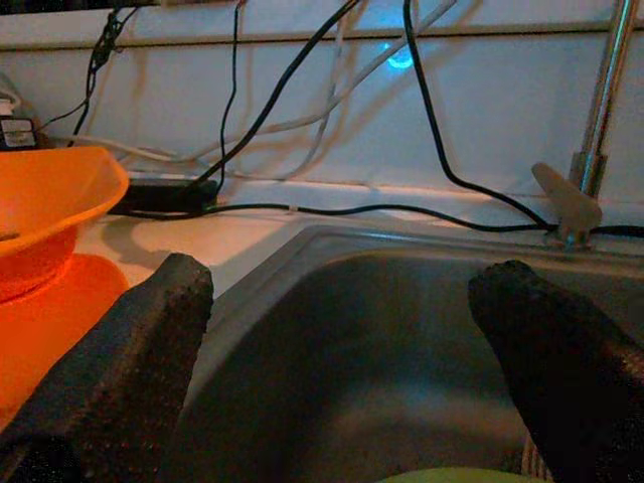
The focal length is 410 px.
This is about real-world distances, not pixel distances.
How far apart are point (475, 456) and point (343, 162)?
333mm

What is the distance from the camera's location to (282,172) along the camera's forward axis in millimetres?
509

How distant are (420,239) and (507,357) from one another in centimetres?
31.9

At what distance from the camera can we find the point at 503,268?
9.3cm

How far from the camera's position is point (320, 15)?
42.2cm

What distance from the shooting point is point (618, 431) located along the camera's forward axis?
6.1 centimetres

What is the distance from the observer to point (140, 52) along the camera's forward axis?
523 millimetres

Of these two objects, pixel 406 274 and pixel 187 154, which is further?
pixel 187 154

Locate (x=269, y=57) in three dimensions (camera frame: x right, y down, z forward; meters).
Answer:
(-0.061, -0.208, 0.467)

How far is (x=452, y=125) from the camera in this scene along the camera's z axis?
1.417 feet

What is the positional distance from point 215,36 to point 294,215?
0.228 metres

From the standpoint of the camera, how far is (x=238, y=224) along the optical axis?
45.4 centimetres

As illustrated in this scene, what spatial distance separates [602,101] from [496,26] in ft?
0.387

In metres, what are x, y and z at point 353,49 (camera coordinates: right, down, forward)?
(0.035, -0.201, 0.433)

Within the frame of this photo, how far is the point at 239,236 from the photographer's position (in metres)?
0.420

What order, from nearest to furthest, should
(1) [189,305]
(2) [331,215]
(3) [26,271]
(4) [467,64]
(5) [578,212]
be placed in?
(1) [189,305] → (3) [26,271] → (5) [578,212] → (4) [467,64] → (2) [331,215]

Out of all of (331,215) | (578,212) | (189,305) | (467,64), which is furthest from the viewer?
(331,215)

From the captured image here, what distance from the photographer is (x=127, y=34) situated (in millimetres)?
500

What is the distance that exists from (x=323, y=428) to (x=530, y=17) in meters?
0.419

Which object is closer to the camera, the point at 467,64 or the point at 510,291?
the point at 510,291

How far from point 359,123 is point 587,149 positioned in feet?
0.744

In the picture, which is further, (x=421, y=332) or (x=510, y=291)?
(x=421, y=332)

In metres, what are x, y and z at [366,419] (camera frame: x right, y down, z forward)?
(0.043, 0.174, 0.379)
